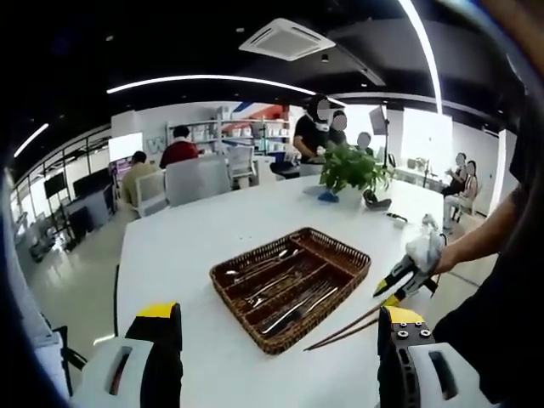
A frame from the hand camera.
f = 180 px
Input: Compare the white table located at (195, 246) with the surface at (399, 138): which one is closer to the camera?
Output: Out of the white table located at (195, 246) and the surface at (399, 138), closest to the camera is the white table located at (195, 246).
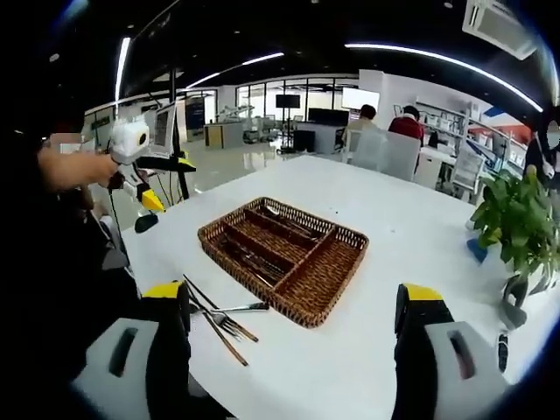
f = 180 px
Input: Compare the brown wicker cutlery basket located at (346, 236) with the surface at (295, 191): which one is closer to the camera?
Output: Out of the brown wicker cutlery basket located at (346, 236) and the surface at (295, 191), closest to the camera is the brown wicker cutlery basket located at (346, 236).
